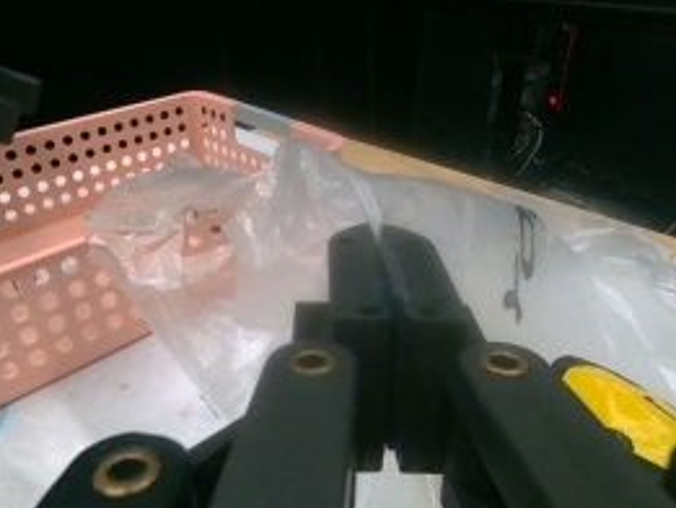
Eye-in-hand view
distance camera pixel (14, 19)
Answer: In this image, the depth of pixel (14, 19) is roughly 108.0 cm.
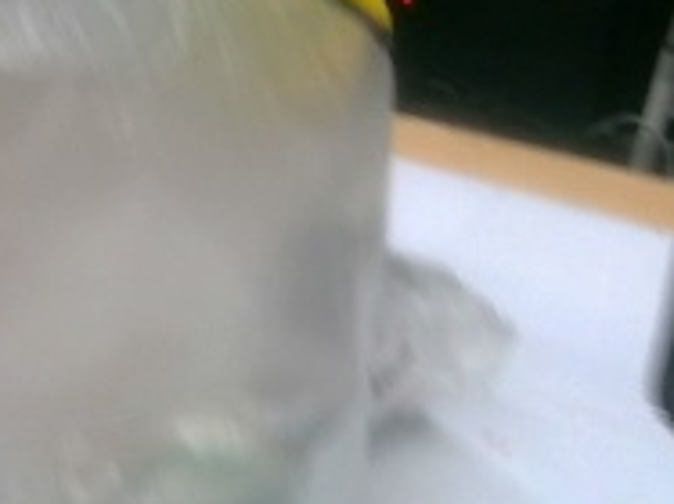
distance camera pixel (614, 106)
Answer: In this image, the depth of pixel (614, 106) is roughly 174.4 cm.
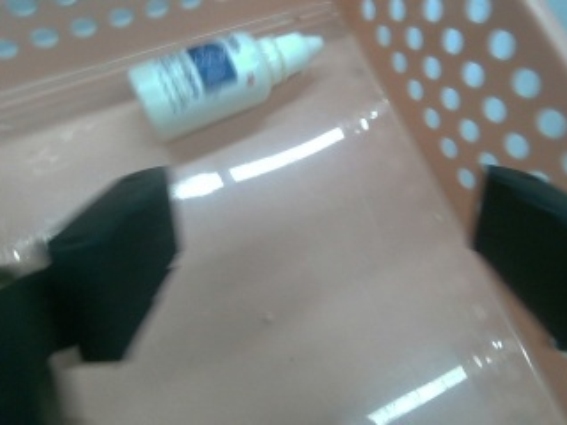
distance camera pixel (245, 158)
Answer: In this image, the depth of pixel (245, 158) is roughly 17.3 cm.
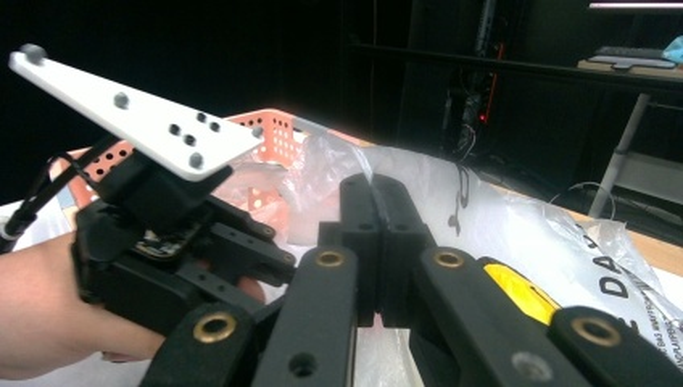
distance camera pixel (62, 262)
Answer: In this image, the depth of pixel (62, 262) is roughly 15.4 cm.
